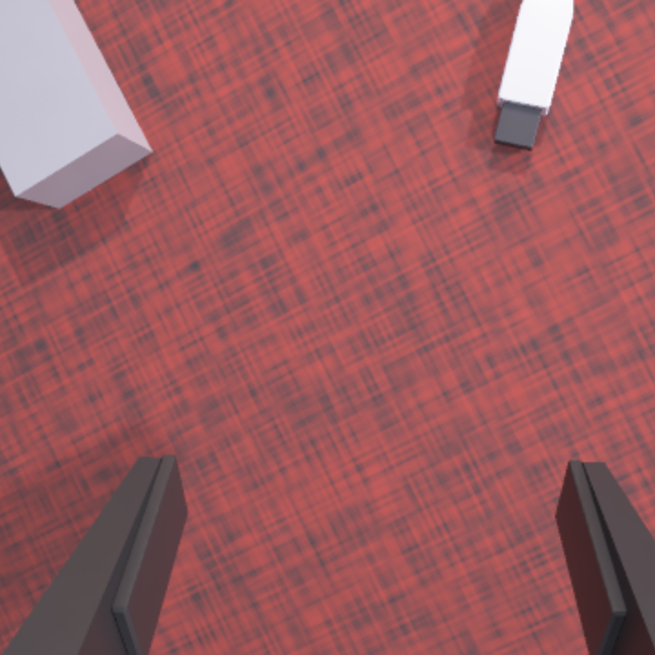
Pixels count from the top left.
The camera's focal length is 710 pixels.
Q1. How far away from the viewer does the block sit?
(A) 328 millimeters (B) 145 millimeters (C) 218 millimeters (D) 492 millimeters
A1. (C)

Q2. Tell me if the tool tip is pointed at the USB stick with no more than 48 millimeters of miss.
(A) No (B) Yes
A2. (A)

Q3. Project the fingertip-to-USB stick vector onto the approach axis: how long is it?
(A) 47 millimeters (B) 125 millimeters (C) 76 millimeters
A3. (B)

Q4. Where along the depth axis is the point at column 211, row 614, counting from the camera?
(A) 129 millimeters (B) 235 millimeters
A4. (B)

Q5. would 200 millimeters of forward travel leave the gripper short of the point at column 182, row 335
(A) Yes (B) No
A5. (B)

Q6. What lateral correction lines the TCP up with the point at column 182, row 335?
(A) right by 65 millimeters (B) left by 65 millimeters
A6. (B)

